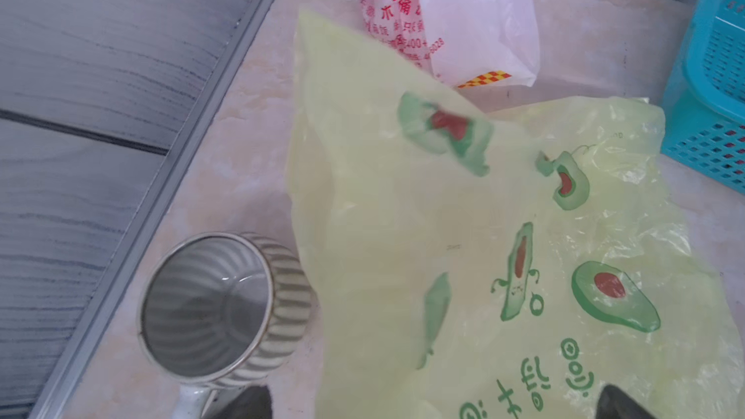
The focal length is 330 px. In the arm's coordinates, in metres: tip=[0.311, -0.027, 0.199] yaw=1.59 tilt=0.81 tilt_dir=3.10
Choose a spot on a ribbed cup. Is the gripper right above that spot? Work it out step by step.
Ribbed cup: at (222, 304)
Where the gripper would land: (405, 353)
Offset right in the picture ~ -0.142 m
Offset up in the picture ~ 0.036 m
Picture right, in the arm's axes = (cos(yaw), sin(yaw)) = (cos(1.59), sin(1.59)) = (-0.019, 1.000)
Picture up, in the arm's axes = (-sin(yaw), cos(yaw)) = (-1.000, -0.019)
Move = offset right * picture right + offset up * picture up = -0.142 * (-0.019, 1.000) + 0.036 * (-1.000, -0.019) = (-0.033, -0.143) m
Target = tip + move = (0.311, -0.027) + (-0.033, -0.143) = (0.278, -0.170) m
Distance to move = sqrt((-0.033)**2 + (-0.143)**2) = 0.147 m
Lined up (within 0.02 m)? 0.147 >= 0.02, so no
